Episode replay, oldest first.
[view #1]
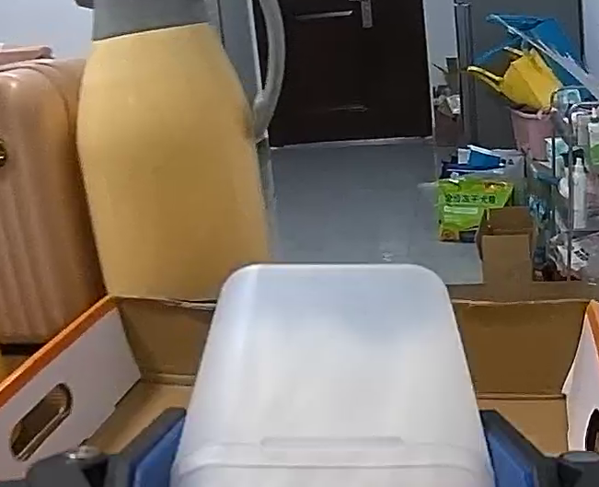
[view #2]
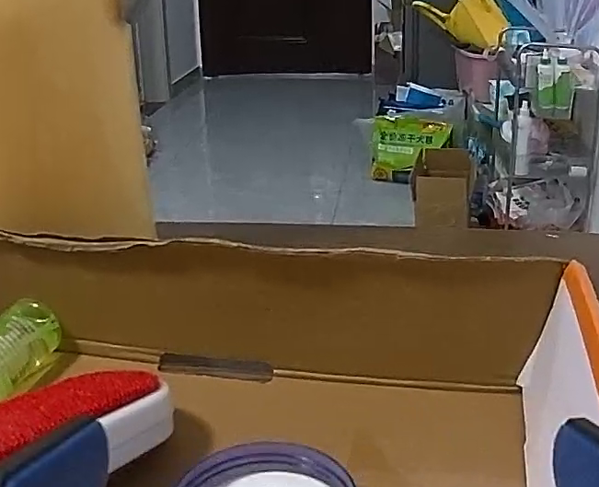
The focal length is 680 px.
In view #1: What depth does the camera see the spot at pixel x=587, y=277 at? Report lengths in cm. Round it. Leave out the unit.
202
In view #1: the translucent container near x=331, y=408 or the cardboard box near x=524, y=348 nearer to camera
translucent container
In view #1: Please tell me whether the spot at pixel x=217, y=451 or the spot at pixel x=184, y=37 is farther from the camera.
spot at pixel x=184, y=37
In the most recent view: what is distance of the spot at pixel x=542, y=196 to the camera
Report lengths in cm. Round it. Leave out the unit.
192
